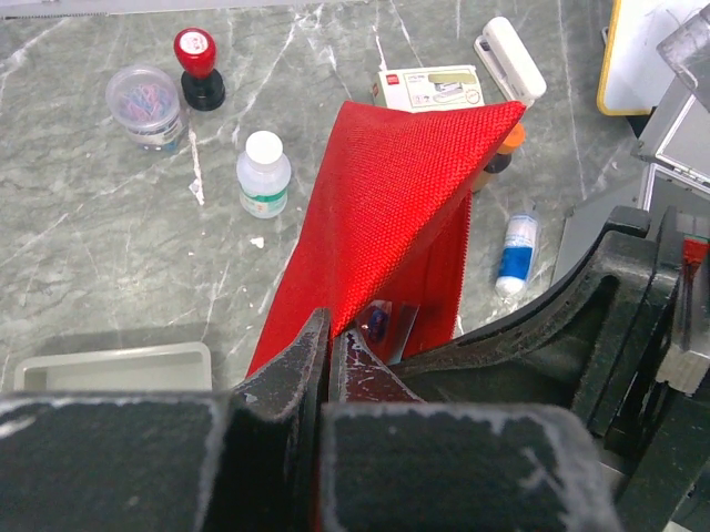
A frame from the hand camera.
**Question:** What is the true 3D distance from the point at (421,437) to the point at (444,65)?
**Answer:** 55.1 cm.

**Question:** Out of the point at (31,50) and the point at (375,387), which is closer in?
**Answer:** The point at (375,387).

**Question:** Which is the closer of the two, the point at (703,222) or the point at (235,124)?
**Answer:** The point at (703,222).

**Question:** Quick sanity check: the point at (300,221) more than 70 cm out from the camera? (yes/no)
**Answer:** No.

